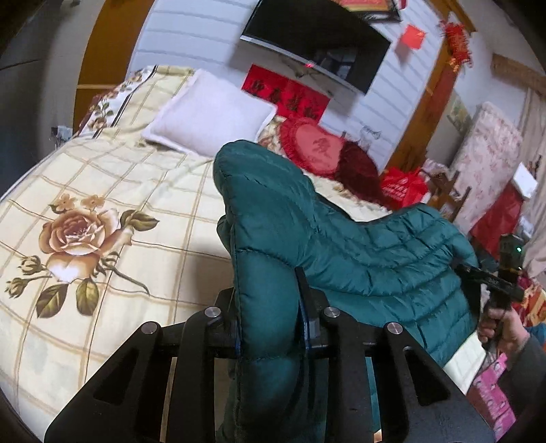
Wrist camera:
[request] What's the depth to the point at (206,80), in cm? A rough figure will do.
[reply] 67
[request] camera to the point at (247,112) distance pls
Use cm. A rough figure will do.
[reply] 73
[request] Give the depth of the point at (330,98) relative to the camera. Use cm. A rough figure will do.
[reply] 103
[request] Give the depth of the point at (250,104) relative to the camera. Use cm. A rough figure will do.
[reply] 75
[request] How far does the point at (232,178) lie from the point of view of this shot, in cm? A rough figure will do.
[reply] 12
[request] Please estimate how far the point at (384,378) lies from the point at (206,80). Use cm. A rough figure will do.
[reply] 93
